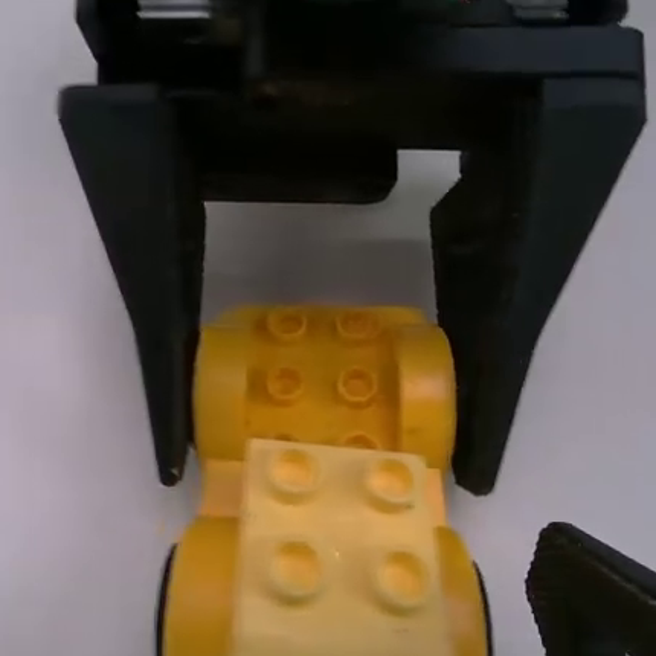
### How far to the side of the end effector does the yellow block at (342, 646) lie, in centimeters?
1.5 cm to the right

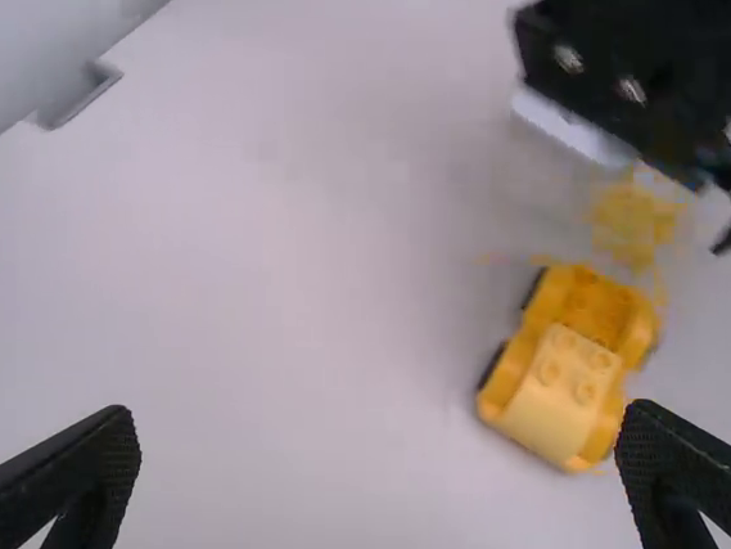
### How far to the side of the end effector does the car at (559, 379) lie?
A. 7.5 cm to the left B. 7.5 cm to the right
B. 7.5 cm to the right

